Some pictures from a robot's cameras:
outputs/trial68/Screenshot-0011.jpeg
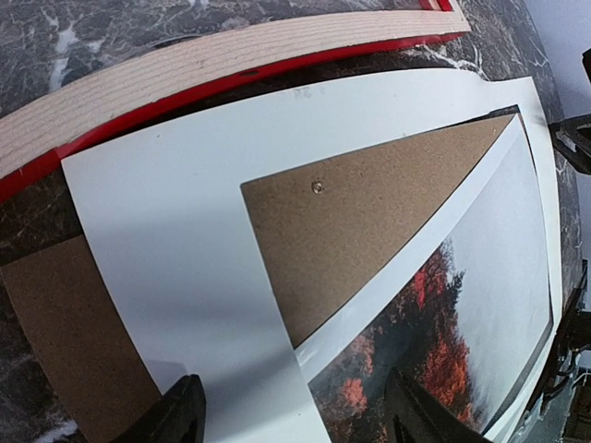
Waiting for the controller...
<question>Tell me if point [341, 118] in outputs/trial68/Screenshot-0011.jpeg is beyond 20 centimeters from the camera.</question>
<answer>Nope</answer>
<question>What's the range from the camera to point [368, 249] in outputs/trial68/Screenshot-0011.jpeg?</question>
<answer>13.2 centimeters</answer>
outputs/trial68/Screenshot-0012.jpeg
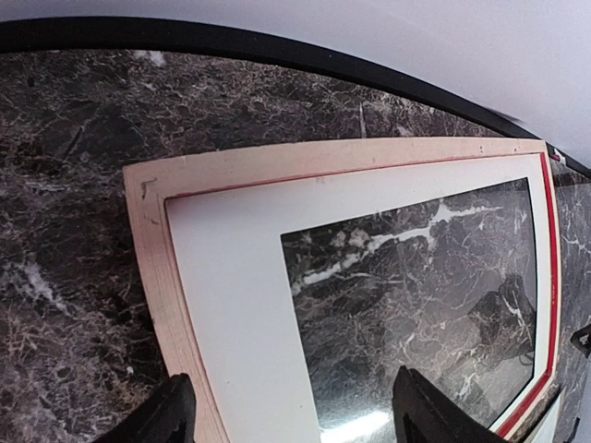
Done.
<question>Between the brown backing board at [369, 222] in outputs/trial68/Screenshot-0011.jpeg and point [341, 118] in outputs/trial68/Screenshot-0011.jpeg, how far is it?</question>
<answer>4.6 centimeters</answer>
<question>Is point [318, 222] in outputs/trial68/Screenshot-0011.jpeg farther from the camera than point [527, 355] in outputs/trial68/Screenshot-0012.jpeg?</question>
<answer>Nope</answer>
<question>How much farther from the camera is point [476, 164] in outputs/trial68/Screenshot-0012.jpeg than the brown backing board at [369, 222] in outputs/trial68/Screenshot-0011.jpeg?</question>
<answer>10.6 centimeters</answer>
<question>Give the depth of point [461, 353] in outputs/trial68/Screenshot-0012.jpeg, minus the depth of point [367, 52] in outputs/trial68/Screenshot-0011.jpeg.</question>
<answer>8.7 centimeters</answer>
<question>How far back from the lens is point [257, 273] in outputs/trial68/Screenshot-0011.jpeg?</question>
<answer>10.7 centimeters</answer>
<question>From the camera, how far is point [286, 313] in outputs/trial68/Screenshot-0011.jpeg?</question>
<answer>11.2 centimeters</answer>
